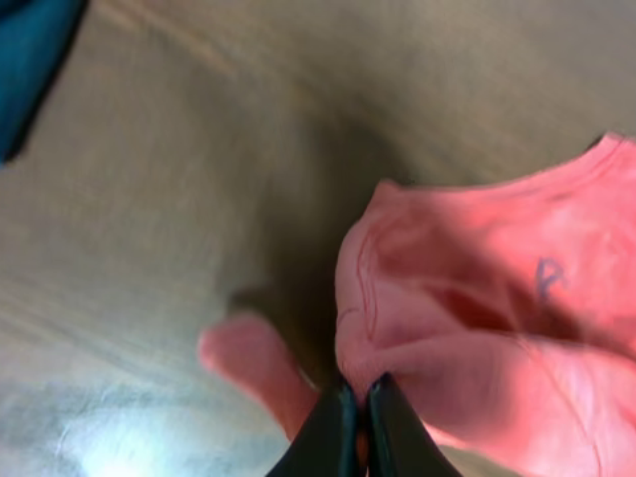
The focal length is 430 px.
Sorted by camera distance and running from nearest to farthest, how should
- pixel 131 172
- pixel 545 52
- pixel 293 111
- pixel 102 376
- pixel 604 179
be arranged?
pixel 102 376
pixel 131 172
pixel 293 111
pixel 604 179
pixel 545 52

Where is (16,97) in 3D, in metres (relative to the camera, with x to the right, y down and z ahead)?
(-0.149, -0.070, 0.229)

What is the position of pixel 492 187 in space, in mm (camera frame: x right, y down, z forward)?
(123, -36, 292)

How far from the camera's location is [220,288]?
0.25 m

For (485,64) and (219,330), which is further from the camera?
(485,64)

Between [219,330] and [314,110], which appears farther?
[314,110]

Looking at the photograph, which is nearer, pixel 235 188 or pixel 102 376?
pixel 102 376

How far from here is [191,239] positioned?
0.25 m

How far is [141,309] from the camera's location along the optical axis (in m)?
0.24

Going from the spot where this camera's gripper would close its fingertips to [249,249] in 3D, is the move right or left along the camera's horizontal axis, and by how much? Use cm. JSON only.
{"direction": "left", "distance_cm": 4.8}

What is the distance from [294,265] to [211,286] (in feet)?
0.16

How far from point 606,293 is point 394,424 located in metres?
0.30

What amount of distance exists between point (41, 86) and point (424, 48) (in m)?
0.24

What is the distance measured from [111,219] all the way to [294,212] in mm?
101

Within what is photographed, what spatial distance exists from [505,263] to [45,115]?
28.9cm

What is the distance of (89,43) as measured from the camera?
0.860 ft

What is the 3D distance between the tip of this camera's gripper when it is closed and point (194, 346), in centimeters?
17.0

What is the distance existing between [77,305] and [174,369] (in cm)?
6.0

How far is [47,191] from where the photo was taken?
0.24m

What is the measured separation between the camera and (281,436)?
0.801 ft

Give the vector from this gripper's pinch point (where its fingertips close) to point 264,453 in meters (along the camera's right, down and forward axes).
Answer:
(-0.038, 0.085, 0.146)

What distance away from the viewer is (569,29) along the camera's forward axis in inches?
13.29

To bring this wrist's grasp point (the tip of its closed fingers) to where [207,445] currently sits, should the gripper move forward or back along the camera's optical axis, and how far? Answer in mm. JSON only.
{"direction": "forward", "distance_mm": 142}

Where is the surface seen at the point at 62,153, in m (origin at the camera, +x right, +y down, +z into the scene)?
(-0.138, -0.047, 0.249)

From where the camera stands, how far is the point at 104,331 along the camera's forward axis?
23.8 centimetres

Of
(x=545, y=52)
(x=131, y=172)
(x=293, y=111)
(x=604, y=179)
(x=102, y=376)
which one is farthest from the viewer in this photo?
(x=545, y=52)

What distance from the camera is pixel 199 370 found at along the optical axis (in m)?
0.24
